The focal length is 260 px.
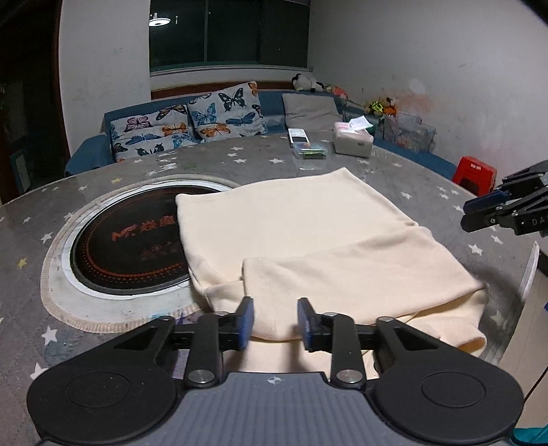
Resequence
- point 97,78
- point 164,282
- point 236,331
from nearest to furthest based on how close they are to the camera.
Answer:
point 236,331, point 164,282, point 97,78

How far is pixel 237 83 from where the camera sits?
7.398ft

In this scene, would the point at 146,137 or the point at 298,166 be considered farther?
the point at 146,137

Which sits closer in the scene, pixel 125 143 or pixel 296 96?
pixel 125 143

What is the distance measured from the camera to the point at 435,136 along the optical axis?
1.801m

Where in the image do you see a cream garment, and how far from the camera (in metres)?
(308, 240), 0.272 metres

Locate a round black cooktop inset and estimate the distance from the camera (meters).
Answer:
[126, 247], 0.266 meters

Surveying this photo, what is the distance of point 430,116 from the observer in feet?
5.800

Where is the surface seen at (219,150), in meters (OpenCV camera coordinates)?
(-0.128, -0.207, 0.546)

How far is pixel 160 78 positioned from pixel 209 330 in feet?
8.596

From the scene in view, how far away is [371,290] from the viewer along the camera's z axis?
0.200 m

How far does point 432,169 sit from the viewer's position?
4.999 ft

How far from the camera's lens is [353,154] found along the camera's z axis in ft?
1.795

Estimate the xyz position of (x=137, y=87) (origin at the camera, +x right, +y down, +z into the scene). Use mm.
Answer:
(-1112, -1237, 1563)

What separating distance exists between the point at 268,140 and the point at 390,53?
2.270 m

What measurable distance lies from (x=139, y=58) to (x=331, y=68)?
7.109 feet

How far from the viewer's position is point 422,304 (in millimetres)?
182

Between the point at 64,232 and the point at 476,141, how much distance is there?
240.9 centimetres

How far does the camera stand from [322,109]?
7.344 ft
